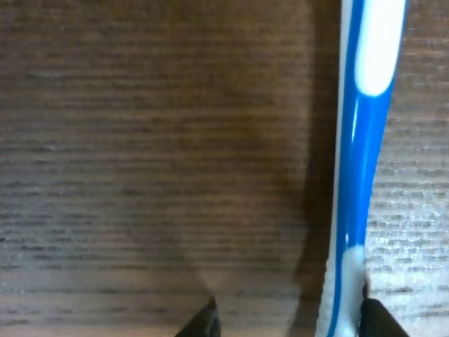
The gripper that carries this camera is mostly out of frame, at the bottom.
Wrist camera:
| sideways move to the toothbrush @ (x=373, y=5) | Right: 0.017m |
